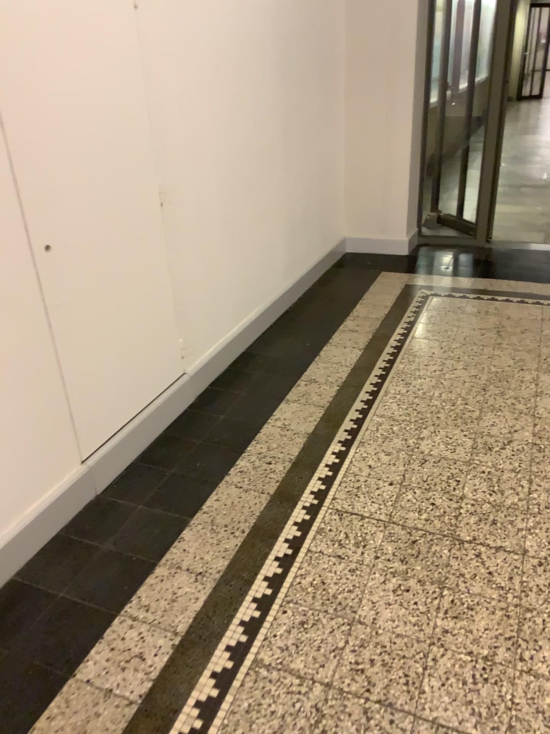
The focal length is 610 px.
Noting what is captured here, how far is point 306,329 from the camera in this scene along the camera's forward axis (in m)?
3.33

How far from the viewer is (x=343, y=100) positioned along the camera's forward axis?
4035 mm

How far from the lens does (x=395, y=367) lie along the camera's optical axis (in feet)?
9.52

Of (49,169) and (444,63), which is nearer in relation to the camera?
(49,169)

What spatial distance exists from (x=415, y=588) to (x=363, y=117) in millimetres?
3318

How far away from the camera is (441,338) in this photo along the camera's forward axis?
3.16 metres

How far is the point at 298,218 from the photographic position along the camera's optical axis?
3.67 metres

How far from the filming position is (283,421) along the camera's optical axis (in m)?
2.50

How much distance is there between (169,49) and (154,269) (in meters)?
0.80

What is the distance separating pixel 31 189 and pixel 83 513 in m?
1.05

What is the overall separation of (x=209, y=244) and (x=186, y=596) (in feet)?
5.16

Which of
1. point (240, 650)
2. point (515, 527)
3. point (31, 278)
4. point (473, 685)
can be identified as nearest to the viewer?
point (473, 685)

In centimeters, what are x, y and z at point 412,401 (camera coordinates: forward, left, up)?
(261, -60, -18)

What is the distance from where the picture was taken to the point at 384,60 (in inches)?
156

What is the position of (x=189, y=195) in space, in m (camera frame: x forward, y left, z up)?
(2.52, 0.35, 0.68)

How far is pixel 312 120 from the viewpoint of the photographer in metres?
3.67

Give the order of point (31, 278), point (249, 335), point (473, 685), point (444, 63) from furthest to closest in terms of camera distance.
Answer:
1. point (444, 63)
2. point (249, 335)
3. point (31, 278)
4. point (473, 685)

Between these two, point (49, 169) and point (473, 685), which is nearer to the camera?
point (473, 685)

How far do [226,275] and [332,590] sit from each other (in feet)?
5.47

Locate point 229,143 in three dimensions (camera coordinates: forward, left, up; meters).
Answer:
(2.77, 0.20, 0.98)

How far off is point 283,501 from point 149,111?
1.45 m

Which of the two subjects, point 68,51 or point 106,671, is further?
point 68,51

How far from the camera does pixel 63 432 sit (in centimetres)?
198
